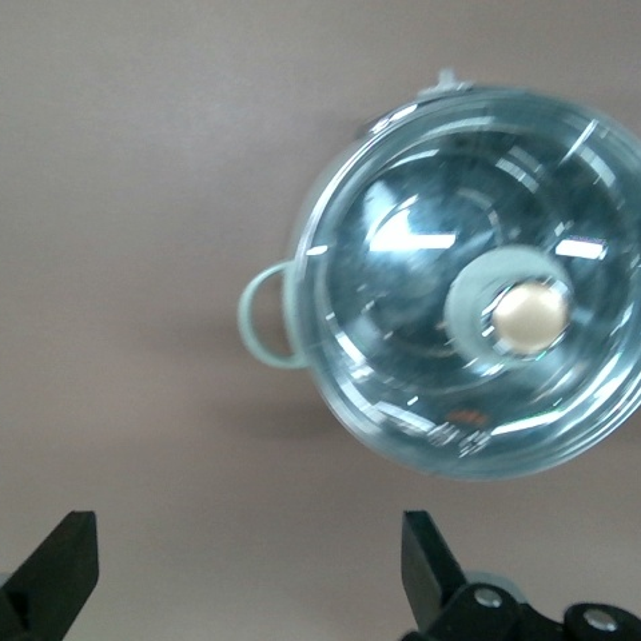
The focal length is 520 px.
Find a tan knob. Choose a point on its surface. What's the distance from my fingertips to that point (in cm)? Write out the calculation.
Where the fingertips would meet: pixel (250, 521), depth ≈ 16.4 cm
Tan knob: pixel (529, 314), depth ≈ 26.2 cm
Ahead = object depth - fingertip depth = 26.2 - 16.4 = 9.8 cm
Right of the fingertips ≈ 13.5 cm
Down from the fingertips ≈ -6.8 cm
Total distance = √(ahead² + right² + down²) = √(9.8² + 13.5² + (-6.8)²) = 18.0 cm
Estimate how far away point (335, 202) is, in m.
0.32
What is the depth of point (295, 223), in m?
0.44
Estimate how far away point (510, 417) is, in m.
0.36
